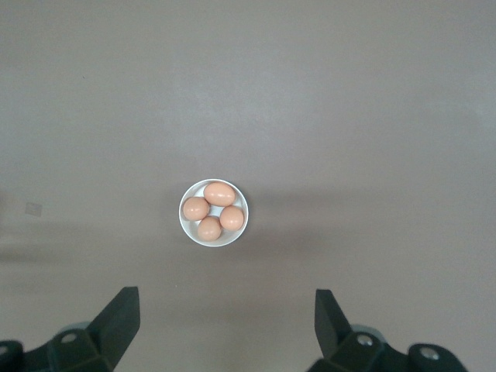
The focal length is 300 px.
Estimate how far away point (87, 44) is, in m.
0.52
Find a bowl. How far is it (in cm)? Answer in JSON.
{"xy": [228, 236], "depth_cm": 53.5}
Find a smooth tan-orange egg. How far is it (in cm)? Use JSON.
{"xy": [195, 208], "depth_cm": 51.0}
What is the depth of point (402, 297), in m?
0.59
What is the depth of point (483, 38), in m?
0.53
